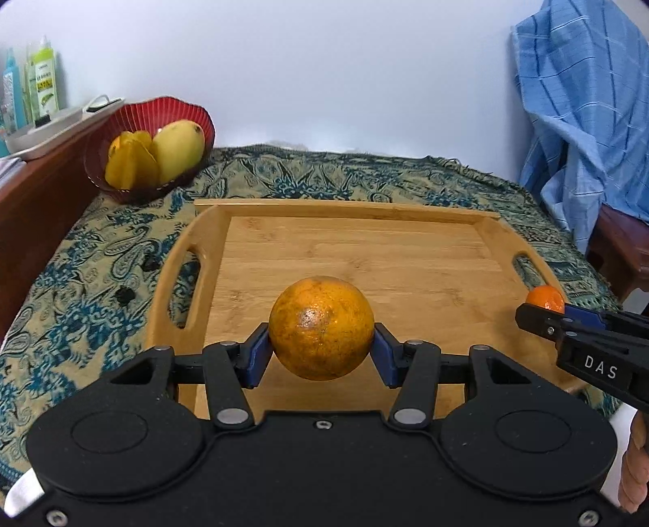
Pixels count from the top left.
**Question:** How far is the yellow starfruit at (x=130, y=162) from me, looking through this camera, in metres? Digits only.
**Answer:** 0.312

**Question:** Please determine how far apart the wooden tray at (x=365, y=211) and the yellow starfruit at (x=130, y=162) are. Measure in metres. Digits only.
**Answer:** 0.298

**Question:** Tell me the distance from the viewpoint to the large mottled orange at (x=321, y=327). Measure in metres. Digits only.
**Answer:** 0.121

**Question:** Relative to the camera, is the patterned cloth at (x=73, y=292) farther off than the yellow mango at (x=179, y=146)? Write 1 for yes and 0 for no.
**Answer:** 0

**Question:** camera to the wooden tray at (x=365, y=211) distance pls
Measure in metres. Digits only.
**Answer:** 0.333

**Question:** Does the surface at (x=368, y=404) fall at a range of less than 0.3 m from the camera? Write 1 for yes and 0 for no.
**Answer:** 1

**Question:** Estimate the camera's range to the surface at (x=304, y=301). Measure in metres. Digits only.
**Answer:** 0.127

